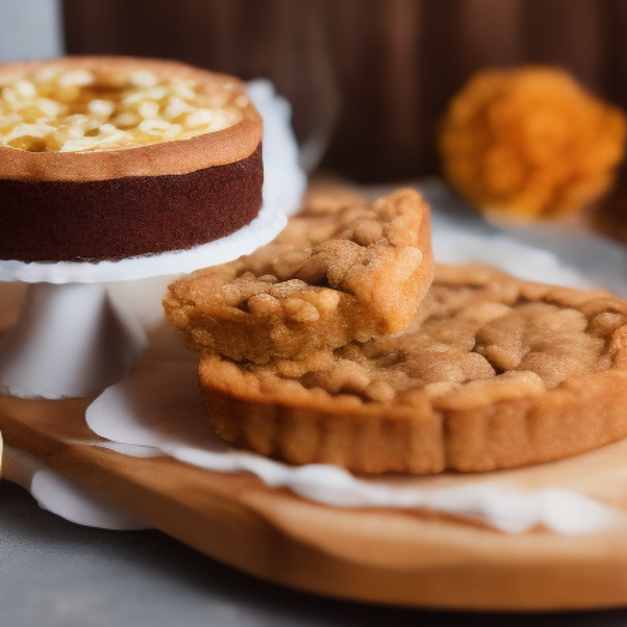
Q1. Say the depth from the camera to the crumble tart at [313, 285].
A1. 62.4 centimeters

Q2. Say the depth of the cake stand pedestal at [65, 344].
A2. 66.8 centimeters

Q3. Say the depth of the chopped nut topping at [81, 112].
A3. 67.1 centimeters

